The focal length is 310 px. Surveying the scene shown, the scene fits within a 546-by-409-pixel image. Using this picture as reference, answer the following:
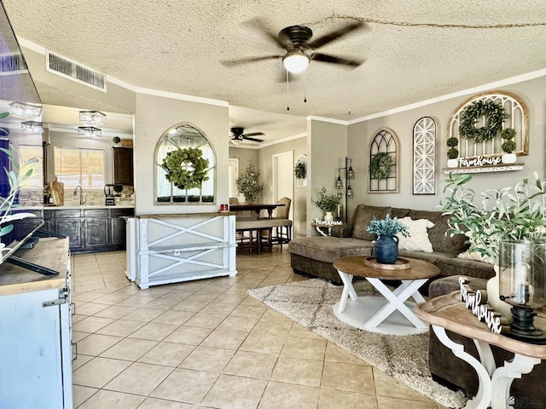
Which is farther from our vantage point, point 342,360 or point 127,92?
point 127,92

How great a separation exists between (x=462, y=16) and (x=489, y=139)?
191cm

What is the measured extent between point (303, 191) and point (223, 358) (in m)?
5.47

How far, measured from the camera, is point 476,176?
4031 mm

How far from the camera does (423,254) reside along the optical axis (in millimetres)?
3635

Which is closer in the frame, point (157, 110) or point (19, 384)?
point (19, 384)

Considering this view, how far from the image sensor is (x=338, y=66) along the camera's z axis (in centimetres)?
330

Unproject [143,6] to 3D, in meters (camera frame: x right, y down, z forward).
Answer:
(-0.94, -1.44, 2.24)

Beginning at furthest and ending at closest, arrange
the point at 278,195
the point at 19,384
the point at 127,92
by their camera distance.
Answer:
the point at 278,195, the point at 127,92, the point at 19,384

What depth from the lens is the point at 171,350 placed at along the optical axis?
2.32 meters

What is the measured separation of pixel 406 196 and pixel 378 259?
2.30 m

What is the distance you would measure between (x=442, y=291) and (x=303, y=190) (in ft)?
18.1

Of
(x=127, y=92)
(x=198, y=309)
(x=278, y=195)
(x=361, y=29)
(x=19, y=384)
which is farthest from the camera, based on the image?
(x=278, y=195)

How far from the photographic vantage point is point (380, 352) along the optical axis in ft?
7.47

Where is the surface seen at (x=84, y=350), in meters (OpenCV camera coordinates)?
(-1.42, 1.10, 2.32)

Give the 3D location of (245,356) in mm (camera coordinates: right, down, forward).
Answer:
(-201, 1104, 2232)

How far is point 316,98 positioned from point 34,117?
3386 millimetres

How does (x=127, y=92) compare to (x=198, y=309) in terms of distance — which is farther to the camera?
(x=127, y=92)

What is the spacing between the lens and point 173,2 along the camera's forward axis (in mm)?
2211

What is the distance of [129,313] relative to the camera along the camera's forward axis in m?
3.04

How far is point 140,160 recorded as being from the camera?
159 inches

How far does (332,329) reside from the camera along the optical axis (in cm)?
267

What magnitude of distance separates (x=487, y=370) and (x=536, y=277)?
1.95ft
